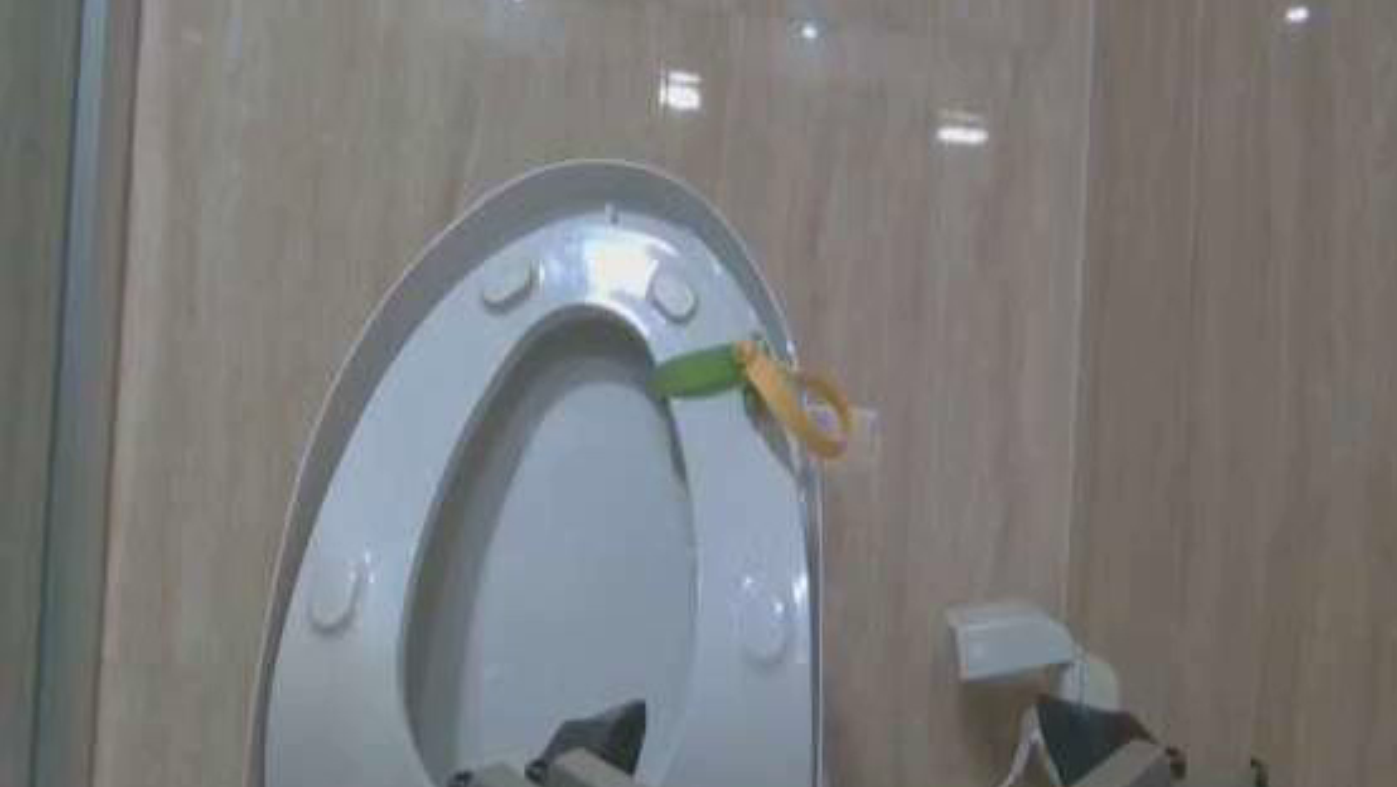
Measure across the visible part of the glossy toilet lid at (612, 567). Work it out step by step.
Real span ≈ 38.2 cm
Edges: (278, 567), (815, 567)
Apparent span = 815 − 278 = 537 px
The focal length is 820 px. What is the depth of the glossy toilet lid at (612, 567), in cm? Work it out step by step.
Distance = focal length × real span ÷ apparent span = 820 × 38.2 ÷ 537 = 58.3 cm
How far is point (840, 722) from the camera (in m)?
0.869
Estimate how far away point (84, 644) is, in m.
0.852
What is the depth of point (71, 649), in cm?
85.1
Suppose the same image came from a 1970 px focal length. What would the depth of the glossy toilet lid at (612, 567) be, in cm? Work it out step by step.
Distance = focal length × real span ÷ apparent span = 1970 × 38.2 ÷ 537 = 140.1 cm
